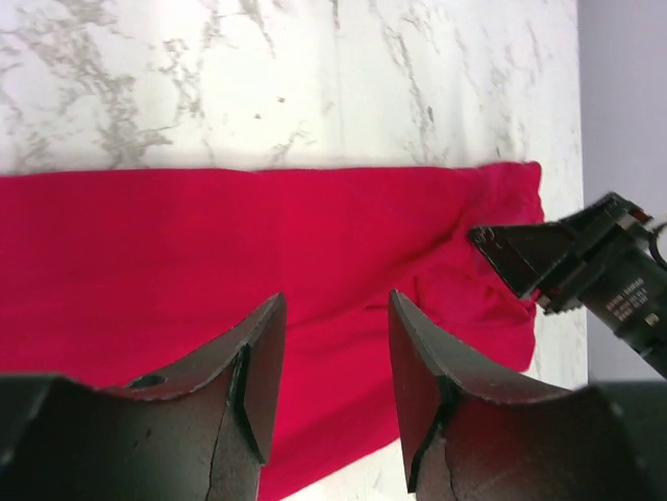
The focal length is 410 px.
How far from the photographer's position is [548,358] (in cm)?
55.7

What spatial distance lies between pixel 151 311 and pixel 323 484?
0.179 m

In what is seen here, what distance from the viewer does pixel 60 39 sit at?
0.609 ft

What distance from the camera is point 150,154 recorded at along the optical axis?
0.212 meters

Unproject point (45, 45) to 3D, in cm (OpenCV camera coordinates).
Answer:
(-13.3, -9.3, 18.2)

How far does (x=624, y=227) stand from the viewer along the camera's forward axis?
0.267 m

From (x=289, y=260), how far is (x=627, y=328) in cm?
23.5

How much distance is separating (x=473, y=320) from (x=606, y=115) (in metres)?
0.490

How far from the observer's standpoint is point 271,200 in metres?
0.256

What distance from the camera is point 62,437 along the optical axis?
0.117 feet

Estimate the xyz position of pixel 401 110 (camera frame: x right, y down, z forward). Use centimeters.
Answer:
(5.3, -12.1, 34.7)

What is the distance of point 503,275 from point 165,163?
0.264m

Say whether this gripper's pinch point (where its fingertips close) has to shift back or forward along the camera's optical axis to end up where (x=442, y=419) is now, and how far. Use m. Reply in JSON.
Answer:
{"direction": "back", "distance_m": 0.077}

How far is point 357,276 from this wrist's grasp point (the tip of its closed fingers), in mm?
159

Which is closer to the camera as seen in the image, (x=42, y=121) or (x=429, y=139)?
(x=42, y=121)

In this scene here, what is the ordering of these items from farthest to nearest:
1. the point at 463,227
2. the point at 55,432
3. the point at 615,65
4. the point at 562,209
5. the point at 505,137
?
the point at 615,65 > the point at 562,209 > the point at 505,137 > the point at 463,227 > the point at 55,432

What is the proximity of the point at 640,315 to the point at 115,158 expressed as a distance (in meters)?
0.332

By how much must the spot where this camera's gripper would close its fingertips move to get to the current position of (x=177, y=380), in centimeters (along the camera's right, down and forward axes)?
(-2.7, 0.4, -7.7)

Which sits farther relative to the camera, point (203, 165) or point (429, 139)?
point (429, 139)

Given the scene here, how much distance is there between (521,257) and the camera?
1.063 ft

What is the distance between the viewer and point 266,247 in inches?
10.05

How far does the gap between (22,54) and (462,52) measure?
0.370 metres

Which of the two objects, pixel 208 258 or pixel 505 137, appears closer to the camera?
pixel 208 258

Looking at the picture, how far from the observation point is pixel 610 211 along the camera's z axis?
0.896 ft

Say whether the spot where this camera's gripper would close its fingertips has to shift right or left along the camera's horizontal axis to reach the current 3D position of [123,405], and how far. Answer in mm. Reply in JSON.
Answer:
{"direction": "left", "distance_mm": 21}

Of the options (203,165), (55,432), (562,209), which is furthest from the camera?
(562,209)

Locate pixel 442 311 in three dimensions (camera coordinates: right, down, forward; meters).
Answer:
(0.093, 0.054, 0.370)
